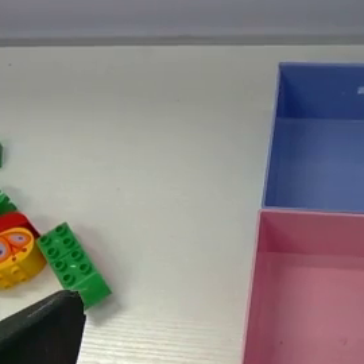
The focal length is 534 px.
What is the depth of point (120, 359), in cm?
44.6
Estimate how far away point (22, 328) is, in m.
0.113
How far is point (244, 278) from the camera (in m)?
0.474
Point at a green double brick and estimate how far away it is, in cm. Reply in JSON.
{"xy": [72, 263], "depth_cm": 45.6}
